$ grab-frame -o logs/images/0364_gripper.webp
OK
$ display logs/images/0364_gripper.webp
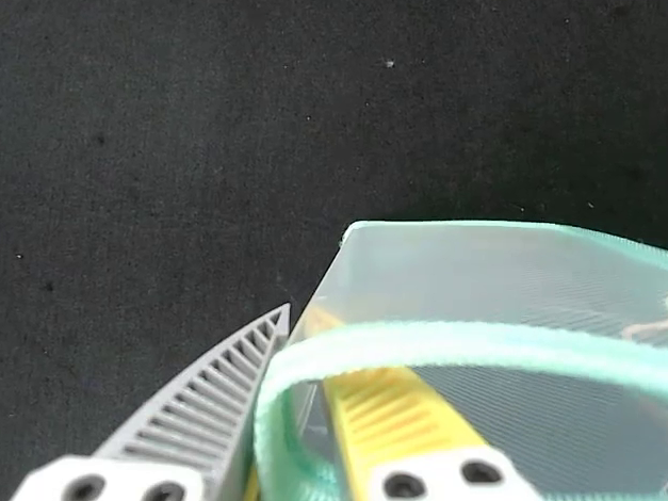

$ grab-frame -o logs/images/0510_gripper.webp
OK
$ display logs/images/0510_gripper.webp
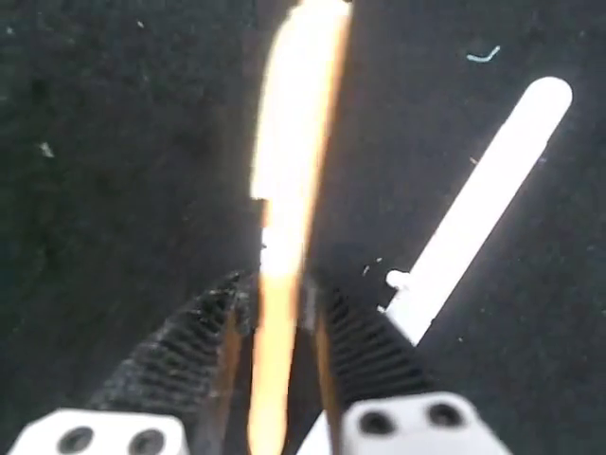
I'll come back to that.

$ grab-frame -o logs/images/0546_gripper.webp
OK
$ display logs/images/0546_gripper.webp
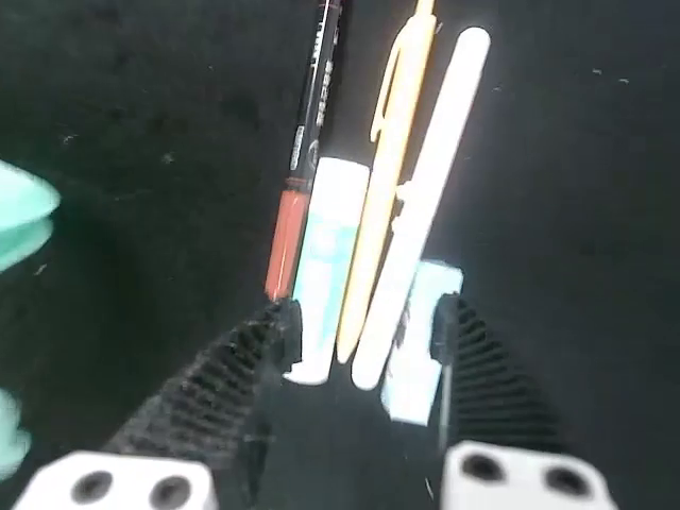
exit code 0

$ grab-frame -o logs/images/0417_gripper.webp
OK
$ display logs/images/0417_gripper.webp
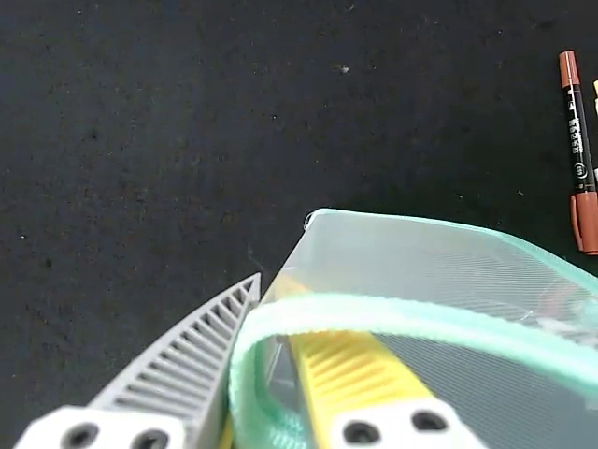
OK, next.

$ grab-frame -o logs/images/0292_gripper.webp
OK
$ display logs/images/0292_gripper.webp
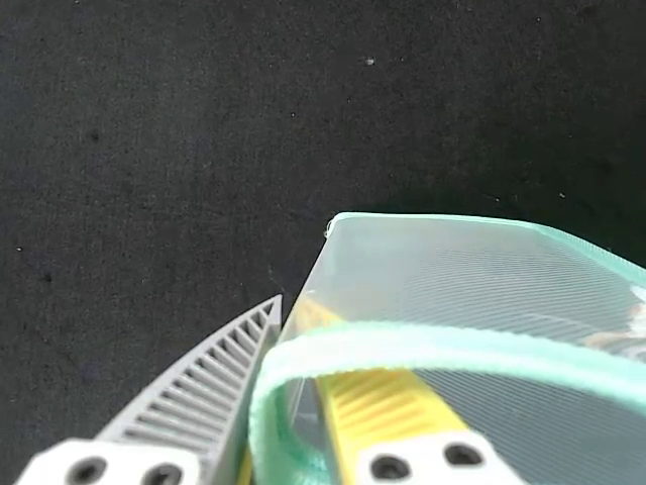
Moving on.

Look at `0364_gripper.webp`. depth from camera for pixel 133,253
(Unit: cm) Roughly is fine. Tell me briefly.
The range from the camera to pixel 133,253 is 23 cm.
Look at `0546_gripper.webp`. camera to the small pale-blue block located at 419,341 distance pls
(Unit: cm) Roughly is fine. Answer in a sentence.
The small pale-blue block located at 419,341 has a depth from the camera of 19 cm.
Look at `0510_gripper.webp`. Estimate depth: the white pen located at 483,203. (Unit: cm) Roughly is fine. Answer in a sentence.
Relative to the camera, the white pen located at 483,203 sits at a depth of 12 cm.
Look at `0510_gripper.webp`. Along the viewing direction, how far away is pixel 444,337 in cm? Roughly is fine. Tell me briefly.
Pixel 444,337 sits 13 cm from the camera.
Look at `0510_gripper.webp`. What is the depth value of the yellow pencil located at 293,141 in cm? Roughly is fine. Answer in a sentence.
From the lens, the yellow pencil located at 293,141 is about 11 cm away.
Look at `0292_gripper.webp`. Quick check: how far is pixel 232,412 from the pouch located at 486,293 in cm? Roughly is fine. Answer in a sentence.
The estimated distance from the pouch located at 486,293 to pixel 232,412 is 14 cm.
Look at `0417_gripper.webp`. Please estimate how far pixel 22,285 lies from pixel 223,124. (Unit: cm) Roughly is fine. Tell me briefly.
Pixel 22,285 and pixel 223,124 sit about 15 cm from each other.
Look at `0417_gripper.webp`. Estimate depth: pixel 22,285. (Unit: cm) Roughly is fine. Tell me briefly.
Pixel 22,285 sits 25 cm from the camera.
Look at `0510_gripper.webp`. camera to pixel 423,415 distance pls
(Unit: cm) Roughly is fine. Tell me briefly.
Pixel 423,415 appears at a camera distance of 8 cm.
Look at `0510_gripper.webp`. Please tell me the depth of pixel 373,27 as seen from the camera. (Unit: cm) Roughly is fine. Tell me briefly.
Pixel 373,27 lies at roughly 11 cm from the camera.
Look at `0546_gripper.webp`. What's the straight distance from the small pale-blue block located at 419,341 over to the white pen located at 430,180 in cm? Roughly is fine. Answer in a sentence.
The Euclidean distance from the small pale-blue block located at 419,341 to the white pen located at 430,180 measures 6 cm.
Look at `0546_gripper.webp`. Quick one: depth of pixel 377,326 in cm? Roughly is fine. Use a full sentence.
The distance from the camera to pixel 377,326 comes out to 19 cm.
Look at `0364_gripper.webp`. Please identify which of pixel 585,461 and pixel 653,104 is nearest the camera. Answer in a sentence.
Of pixel 585,461 and pixel 653,104, nearest the camera position is pixel 585,461.
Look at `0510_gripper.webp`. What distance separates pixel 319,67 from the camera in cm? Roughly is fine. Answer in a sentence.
By my estimate, pixel 319,67 is 11 cm from the camera.
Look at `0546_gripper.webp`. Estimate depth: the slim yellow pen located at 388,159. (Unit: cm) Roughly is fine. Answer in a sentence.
The estimated depth of the slim yellow pen located at 388,159 from the camera is 19 cm.
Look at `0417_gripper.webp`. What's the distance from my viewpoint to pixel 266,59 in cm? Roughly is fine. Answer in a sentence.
Relative to the camera, pixel 266,59 sits at a depth of 25 cm.
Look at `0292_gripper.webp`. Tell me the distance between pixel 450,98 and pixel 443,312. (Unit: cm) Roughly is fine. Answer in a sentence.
The segment joining pixel 450,98 and pixel 443,312 has a length of 10 cm.
